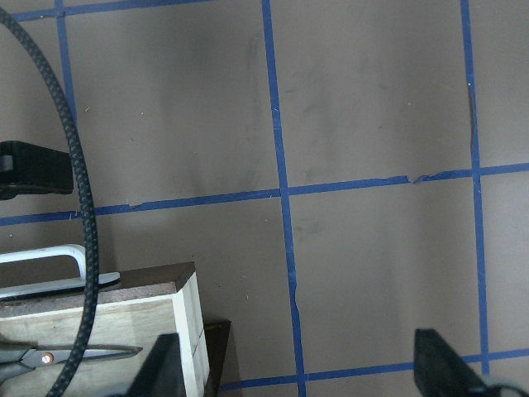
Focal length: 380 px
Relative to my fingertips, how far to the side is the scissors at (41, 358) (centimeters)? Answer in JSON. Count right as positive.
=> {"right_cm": -22.2}
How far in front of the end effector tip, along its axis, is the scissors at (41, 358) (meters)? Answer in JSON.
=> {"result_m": 0.181}
